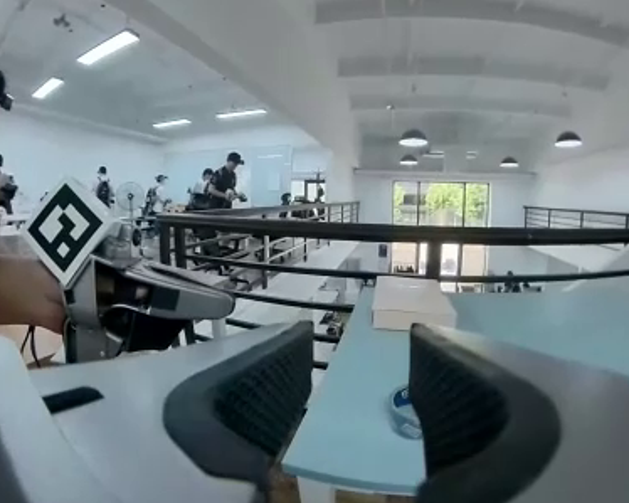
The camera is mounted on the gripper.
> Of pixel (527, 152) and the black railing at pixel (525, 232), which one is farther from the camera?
Pixel (527, 152).
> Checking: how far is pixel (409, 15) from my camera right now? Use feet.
Approx. 7.6 feet.
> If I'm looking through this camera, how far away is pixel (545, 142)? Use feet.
Approx. 14.3 feet.
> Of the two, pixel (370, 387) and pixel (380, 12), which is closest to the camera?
Pixel (370, 387).
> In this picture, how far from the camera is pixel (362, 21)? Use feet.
Approx. 8.8 feet.
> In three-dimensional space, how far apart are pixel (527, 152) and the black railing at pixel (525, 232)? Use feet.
Approx. 21.0 feet.
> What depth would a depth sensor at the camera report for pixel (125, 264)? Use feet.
Approx. 0.7 feet.
